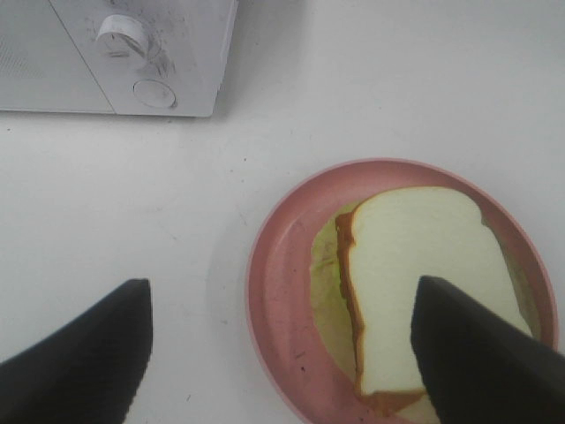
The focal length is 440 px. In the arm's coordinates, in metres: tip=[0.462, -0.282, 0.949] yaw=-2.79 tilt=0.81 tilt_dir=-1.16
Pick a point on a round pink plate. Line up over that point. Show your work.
Round pink plate: pixel (314, 388)
Spot straight below the gripper: (292, 368)
Error right in the image ≈ 0.014 m
Error up in the image ≈ -0.013 m
Image right, in the arm's axes = (cos(yaw), sin(yaw)) = (cos(-2.79), sin(-2.79)) = (-0.939, -0.344)
Image up, in the arm's axes = (-sin(yaw), cos(yaw)) = (0.344, -0.939)
Move = error right · image right + error up · image up = 0.014 · (-0.939, -0.344) + (-0.013) · (0.344, -0.939) = (-0.018, 0.007) m
Goal = tip + move = (0.462, -0.282) + (-0.018, 0.007) = (0.444, -0.275) m
Length of the move = √((-0.018)² + 0.007²) = 0.019 m
Lined up before moving (within 0.02 m)? 0.019 < 0.02, so yes
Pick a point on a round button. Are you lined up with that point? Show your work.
Round button: pixel (150, 92)
Spot straight below the gripper: (292, 368)
Error right in the image ≈ -0.119 m
Error up in the image ≈ 0.218 m
Image right, in the arm's axes = (cos(yaw), sin(yaw)) = (cos(-2.79), sin(-2.79)) = (-0.939, -0.344)
Image up, in the arm's axes = (-sin(yaw), cos(yaw)) = (0.344, -0.939)
Move = error right · image right + error up · image up = -0.119 · (-0.939, -0.344) + 0.218 · (0.344, -0.939) = (0.187, -0.164) m
Goal = tip + move = (0.462, -0.282) + (0.187, -0.164) = (0.649, -0.446) m
Length of the move = √(0.187² + (-0.164)²) = 0.249 m
Lined up (within 0.02 m)? 0.249 ≥ 0.02, so no
